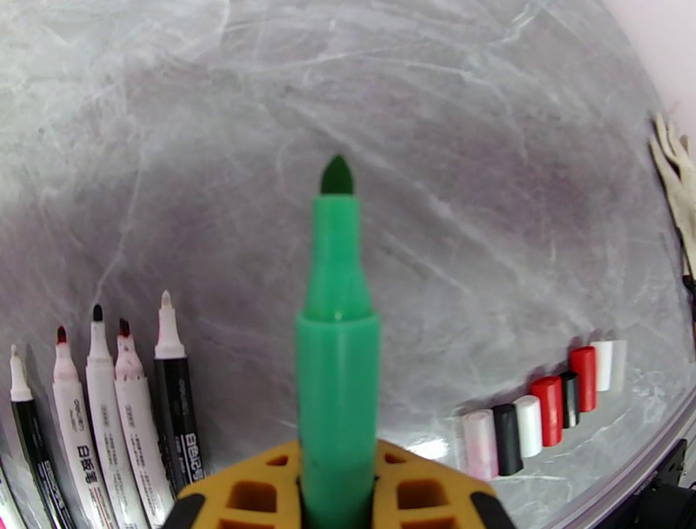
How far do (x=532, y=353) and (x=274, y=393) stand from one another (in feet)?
0.448

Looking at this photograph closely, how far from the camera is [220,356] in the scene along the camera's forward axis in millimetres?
146

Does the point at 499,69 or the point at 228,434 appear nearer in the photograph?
the point at 228,434

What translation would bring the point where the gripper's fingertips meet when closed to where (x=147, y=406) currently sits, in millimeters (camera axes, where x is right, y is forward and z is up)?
(-81, 36, -5)

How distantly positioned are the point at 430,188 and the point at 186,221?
0.117 m

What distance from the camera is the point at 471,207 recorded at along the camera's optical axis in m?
0.180

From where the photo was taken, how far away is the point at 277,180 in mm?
161

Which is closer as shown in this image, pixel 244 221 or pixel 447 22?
pixel 244 221

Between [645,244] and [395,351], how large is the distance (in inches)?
9.54

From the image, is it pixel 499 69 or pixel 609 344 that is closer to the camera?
pixel 609 344

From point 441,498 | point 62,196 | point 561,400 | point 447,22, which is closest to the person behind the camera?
point 441,498

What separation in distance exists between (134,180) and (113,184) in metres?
0.012

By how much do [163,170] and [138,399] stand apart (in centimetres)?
10.2

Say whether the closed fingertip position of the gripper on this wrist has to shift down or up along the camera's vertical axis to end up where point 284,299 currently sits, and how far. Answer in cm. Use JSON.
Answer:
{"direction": "up", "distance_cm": 3.8}

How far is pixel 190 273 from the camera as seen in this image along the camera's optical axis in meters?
0.148

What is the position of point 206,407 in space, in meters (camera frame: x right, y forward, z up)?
(-0.057, 0.142, -0.057)

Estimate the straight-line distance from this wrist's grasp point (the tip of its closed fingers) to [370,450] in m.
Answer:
0.035

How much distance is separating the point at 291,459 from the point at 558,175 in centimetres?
22.4

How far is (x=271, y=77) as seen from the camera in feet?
0.550

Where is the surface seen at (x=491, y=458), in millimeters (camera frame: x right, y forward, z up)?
(75, 152, -91)

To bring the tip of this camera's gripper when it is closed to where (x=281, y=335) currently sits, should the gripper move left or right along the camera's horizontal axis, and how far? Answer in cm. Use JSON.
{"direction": "left", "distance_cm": 2.7}

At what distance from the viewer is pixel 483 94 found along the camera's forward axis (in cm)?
19.5

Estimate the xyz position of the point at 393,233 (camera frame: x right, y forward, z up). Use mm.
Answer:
(25, 169, 19)

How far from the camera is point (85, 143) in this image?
5.64 inches

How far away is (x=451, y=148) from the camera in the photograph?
0.600 ft

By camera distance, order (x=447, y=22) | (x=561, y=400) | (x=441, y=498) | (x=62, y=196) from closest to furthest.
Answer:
(x=441, y=498) → (x=62, y=196) → (x=561, y=400) → (x=447, y=22)

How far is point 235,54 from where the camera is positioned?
166 millimetres
